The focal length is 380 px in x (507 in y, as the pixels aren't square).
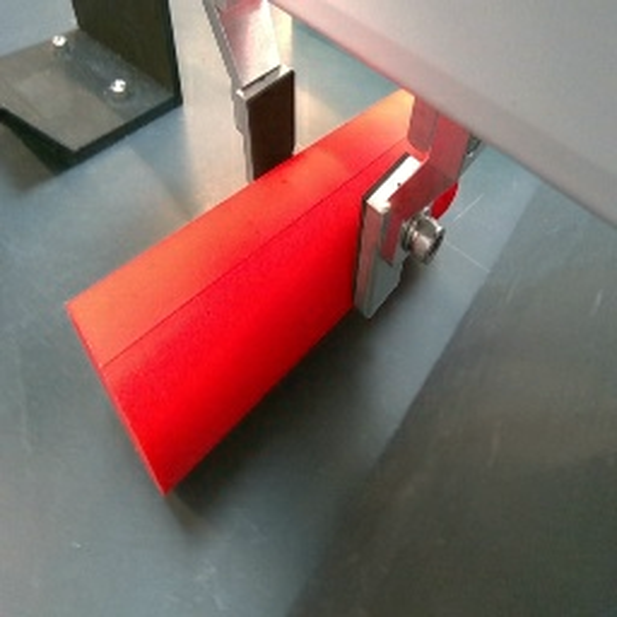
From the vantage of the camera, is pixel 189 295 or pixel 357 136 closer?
pixel 189 295

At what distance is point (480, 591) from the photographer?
0.074 meters

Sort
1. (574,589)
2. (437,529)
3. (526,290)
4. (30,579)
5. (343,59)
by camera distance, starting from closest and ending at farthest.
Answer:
(574,589) → (437,529) → (30,579) → (526,290) → (343,59)

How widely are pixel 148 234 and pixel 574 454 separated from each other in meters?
0.181

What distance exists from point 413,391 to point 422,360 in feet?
0.044

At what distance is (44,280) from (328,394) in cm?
13.5

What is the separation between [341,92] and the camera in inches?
10.75

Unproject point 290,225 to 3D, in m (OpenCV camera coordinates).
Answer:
(-0.004, -0.022, 0.131)

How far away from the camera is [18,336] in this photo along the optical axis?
154 mm

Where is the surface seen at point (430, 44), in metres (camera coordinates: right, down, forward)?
(0.023, -0.036, 0.068)

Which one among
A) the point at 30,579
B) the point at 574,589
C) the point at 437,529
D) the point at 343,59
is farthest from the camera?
the point at 343,59

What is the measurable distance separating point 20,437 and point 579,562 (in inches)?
6.46

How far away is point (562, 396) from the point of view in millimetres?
96

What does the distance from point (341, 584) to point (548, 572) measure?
48 mm

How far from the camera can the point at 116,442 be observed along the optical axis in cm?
13.4

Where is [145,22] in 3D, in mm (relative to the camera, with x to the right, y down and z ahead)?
(-97, -133, 232)

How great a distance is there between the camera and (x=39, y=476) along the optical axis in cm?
12.6

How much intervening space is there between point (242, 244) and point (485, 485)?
88 millimetres

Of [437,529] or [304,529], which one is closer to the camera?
[437,529]

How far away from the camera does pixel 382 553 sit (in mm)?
96

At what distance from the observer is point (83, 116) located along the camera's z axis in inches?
9.03

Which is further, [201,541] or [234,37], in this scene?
[234,37]

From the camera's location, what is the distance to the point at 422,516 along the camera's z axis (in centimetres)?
9.6
